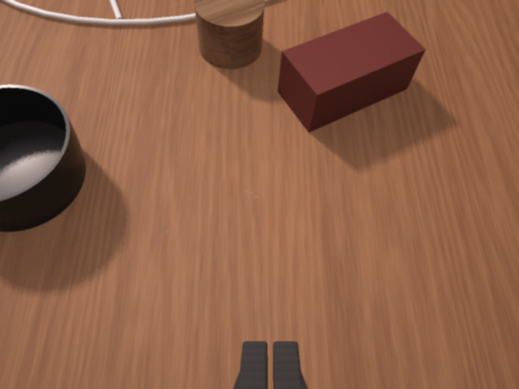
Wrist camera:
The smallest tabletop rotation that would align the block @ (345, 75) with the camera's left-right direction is 29 deg.
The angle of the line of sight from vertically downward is 29 deg.
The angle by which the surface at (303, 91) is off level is 90 deg.
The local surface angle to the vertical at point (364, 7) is 90 deg.
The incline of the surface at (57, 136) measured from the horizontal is 0 deg.
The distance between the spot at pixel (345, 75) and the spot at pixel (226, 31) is 0.068 m.
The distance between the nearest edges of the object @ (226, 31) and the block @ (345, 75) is 0.026 m.
